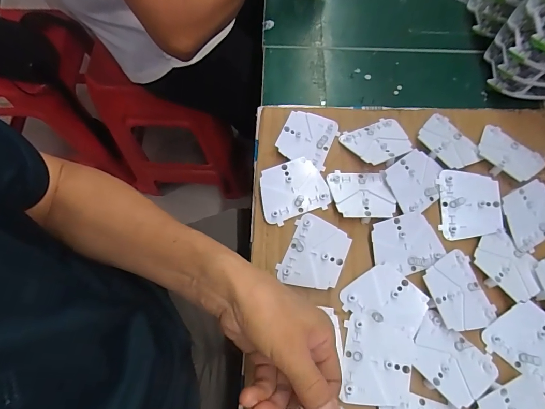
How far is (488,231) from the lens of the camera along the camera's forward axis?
0.373 m

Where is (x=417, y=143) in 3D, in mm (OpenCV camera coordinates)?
(184, -77, 414)

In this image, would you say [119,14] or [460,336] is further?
[119,14]

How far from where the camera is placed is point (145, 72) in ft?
2.143

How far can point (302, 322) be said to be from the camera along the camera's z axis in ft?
0.854

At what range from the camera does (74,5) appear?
1.845 ft

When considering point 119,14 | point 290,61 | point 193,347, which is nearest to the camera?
point 193,347

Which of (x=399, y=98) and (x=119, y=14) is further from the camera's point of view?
(x=119, y=14)

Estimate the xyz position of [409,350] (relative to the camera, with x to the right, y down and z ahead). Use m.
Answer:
(0.138, 0.146, 0.328)

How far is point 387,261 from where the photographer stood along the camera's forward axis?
36.0 centimetres

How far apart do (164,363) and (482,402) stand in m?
0.325

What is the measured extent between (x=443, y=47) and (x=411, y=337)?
0.433m

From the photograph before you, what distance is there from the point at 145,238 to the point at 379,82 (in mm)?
382

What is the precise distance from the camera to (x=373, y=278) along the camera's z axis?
13.93 inches

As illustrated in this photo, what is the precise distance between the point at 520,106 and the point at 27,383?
60.9 centimetres

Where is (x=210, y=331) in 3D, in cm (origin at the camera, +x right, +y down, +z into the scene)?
(-8.7, 18.0, 47.7)

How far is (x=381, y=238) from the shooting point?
1.209 feet

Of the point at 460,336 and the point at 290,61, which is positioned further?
the point at 290,61

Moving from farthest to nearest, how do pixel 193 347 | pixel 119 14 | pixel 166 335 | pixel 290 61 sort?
pixel 119 14
pixel 290 61
pixel 193 347
pixel 166 335

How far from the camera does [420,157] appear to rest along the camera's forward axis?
407mm

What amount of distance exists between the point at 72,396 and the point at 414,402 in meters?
0.296

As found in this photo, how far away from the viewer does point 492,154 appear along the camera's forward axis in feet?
1.324

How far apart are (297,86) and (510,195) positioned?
0.305 meters
